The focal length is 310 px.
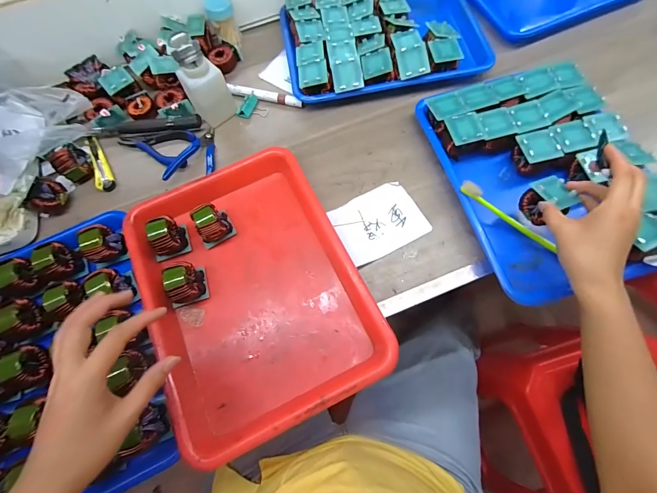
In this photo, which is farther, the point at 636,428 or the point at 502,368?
the point at 502,368

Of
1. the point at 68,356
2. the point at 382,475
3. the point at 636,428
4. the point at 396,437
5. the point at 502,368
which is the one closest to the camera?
the point at 68,356

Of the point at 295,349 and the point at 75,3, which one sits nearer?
the point at 295,349

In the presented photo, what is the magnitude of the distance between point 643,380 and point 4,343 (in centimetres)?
71.0

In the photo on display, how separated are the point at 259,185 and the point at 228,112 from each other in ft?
0.47

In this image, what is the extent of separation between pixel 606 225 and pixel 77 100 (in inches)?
28.79

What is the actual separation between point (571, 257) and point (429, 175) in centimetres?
21.4

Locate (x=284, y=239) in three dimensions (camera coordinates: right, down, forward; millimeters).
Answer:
(-64, -11, 446)

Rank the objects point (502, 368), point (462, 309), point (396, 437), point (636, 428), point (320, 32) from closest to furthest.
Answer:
point (636, 428)
point (396, 437)
point (320, 32)
point (462, 309)
point (502, 368)

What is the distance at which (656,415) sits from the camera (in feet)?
0.90

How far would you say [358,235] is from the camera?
1.406 feet

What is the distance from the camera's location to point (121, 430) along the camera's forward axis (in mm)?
236

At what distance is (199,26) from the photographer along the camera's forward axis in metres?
0.55

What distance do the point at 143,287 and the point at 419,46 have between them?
53.0 centimetres

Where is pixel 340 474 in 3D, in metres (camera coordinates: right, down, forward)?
(0.014, 0.263, 0.356)

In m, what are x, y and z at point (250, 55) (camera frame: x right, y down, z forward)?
(-0.149, -0.365, 0.588)

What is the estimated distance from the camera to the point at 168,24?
0.54m

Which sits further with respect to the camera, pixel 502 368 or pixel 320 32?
pixel 502 368

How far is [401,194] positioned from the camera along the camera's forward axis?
449 mm

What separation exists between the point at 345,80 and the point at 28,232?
525 mm

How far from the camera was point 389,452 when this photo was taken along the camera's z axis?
406mm

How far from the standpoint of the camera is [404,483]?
0.36 meters

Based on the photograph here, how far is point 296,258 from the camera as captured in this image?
0.43m
